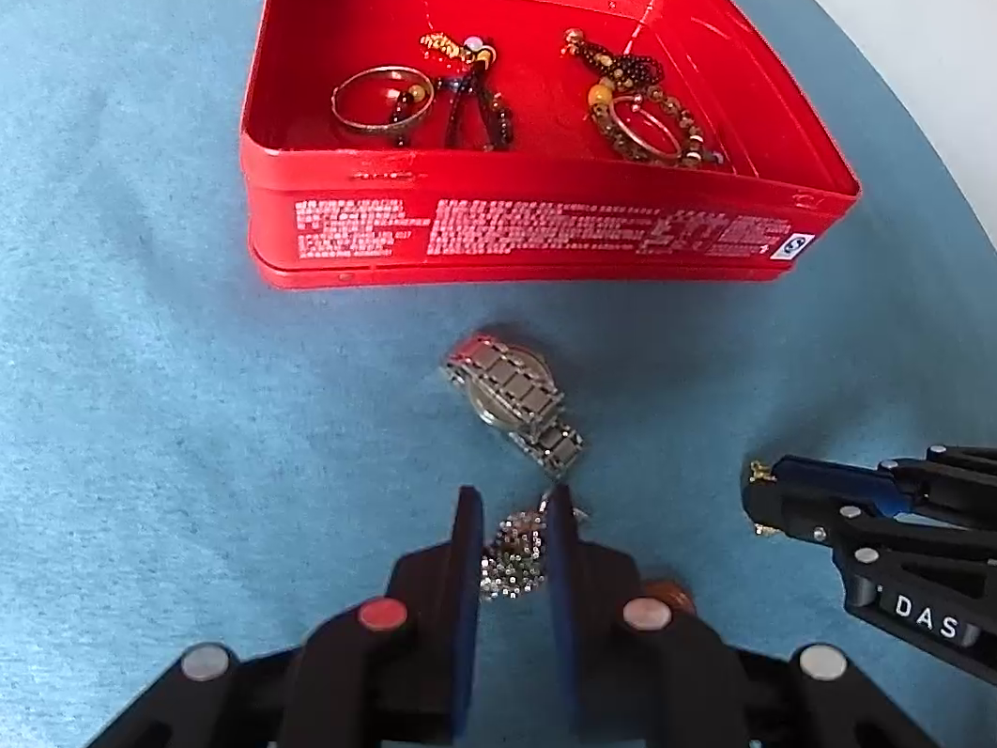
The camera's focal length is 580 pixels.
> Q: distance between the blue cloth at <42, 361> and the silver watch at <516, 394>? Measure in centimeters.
Somewhere around 16.9 centimeters.
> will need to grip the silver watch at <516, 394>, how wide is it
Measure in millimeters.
Approximately 28 millimeters.
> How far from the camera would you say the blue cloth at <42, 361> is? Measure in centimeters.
That's 15.1 centimeters.
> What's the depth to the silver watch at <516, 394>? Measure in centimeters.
The depth is 18.5 centimeters.
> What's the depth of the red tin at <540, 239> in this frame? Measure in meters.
0.197 meters, roughly.
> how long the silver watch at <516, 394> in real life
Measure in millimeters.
54 millimeters, roughly.
